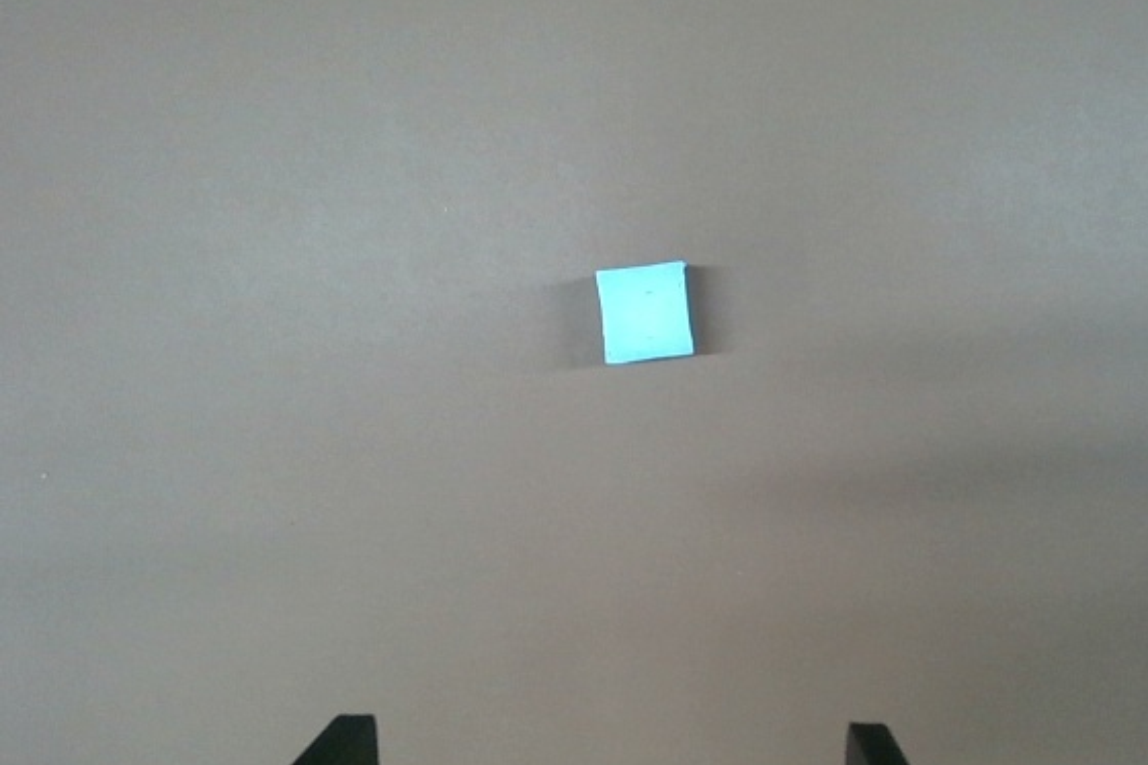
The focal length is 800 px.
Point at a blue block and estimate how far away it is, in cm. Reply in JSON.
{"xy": [644, 300], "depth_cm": 52.8}
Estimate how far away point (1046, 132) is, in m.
0.55
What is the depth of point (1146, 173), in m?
0.55
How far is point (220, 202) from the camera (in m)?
0.57
